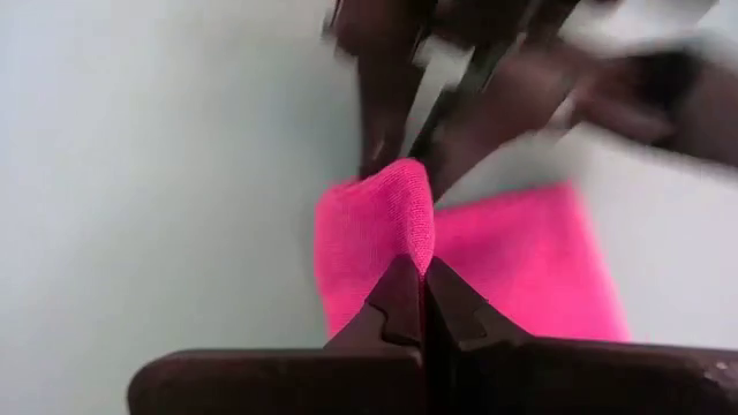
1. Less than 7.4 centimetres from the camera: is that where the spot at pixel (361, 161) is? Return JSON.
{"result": false}
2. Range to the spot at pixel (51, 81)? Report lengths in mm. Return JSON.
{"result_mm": 173}
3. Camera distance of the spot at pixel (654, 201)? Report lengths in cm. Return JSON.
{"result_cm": 21}
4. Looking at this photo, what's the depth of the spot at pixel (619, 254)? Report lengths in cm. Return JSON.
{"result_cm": 20}
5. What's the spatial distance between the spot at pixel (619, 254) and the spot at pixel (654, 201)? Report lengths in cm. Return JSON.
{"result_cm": 4}
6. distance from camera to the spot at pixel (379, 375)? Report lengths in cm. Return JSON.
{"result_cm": 3}
